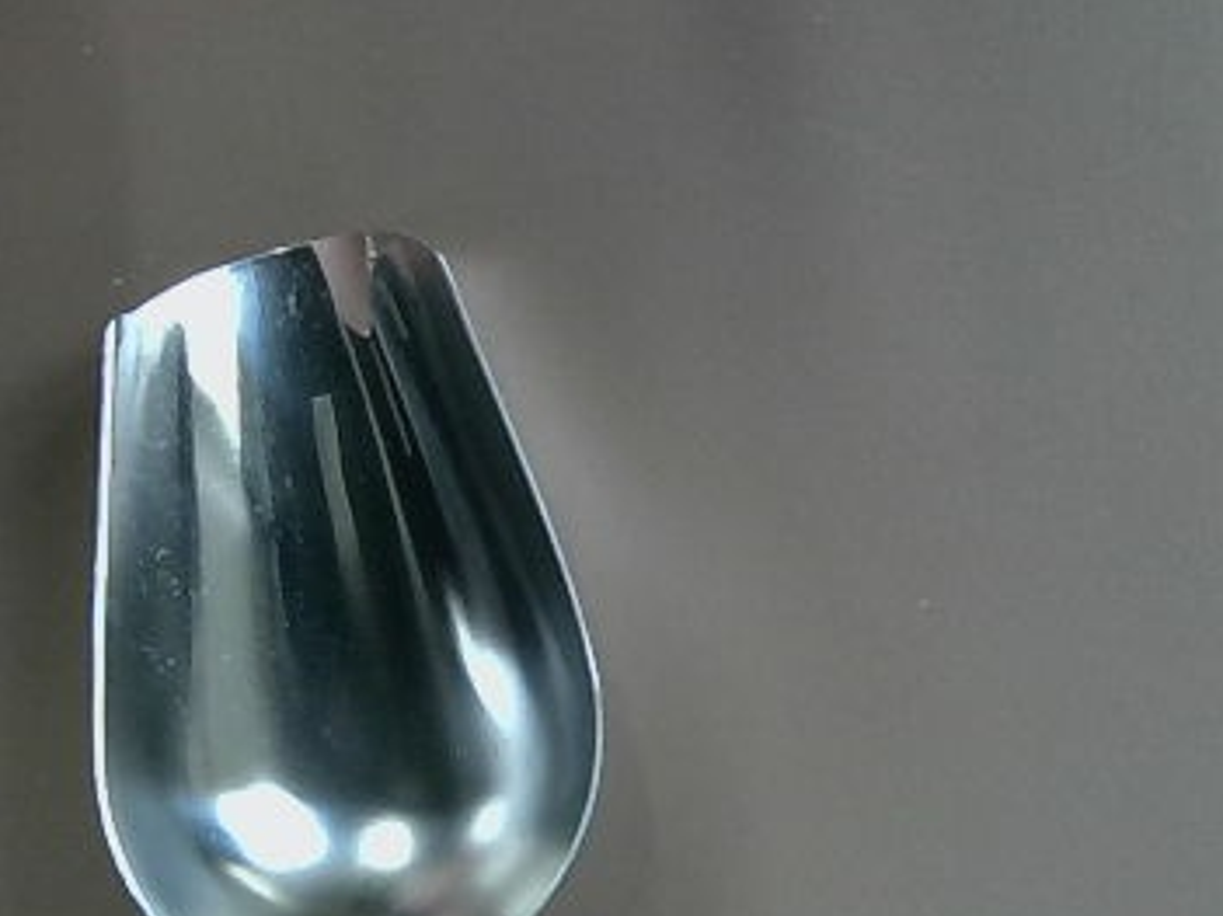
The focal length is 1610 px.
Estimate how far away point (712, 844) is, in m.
0.326
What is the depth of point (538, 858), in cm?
29.1
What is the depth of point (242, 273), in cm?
31.8
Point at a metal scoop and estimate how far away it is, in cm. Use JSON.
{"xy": [350, 719], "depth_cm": 30.8}
